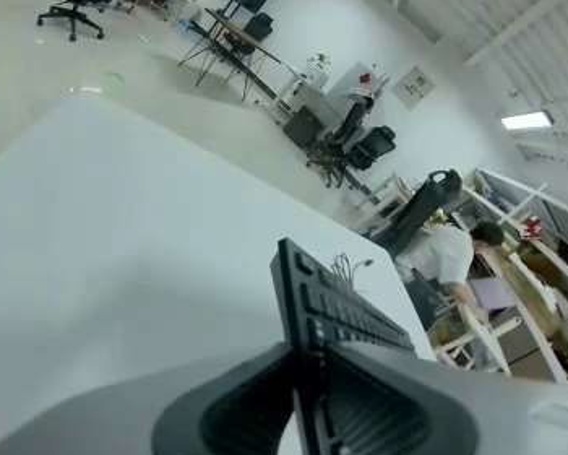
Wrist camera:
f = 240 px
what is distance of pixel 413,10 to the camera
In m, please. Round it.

2.90 m.

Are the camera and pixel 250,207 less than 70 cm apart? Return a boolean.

True

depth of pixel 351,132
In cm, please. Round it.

278 cm.

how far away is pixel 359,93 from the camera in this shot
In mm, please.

2595 mm.

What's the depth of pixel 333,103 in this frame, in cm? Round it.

348 cm.

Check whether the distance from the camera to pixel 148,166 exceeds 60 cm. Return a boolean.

False

